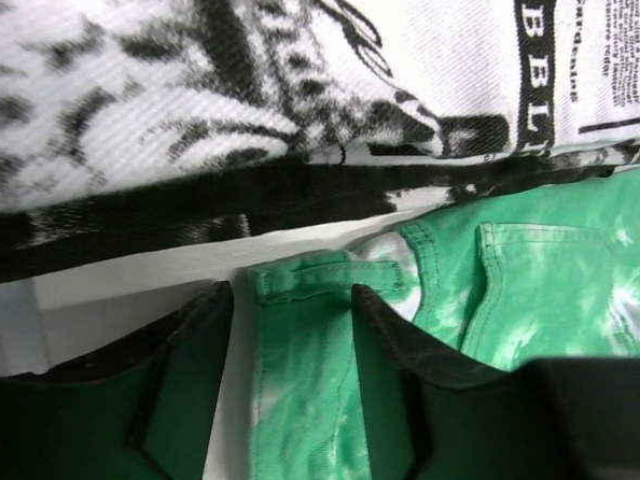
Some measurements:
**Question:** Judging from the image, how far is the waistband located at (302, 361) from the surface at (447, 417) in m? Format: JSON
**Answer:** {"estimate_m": 0.109}

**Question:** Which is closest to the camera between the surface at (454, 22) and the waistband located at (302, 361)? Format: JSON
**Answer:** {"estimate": "surface at (454, 22)"}

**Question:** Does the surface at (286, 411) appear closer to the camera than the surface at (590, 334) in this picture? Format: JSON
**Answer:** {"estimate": true}

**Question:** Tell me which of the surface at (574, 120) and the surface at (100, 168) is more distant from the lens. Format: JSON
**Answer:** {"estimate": "surface at (574, 120)"}

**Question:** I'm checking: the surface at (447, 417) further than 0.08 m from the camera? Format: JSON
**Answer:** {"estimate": false}

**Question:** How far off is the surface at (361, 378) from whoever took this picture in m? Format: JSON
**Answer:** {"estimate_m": 0.116}

